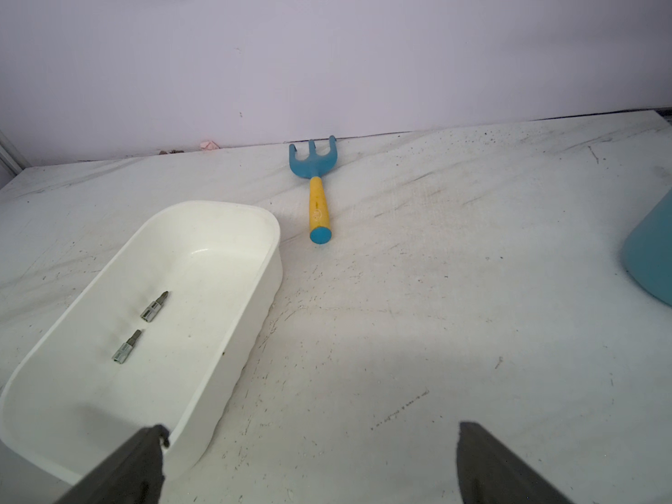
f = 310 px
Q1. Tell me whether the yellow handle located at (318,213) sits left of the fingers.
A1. No

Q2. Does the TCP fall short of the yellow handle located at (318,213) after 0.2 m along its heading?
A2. Yes

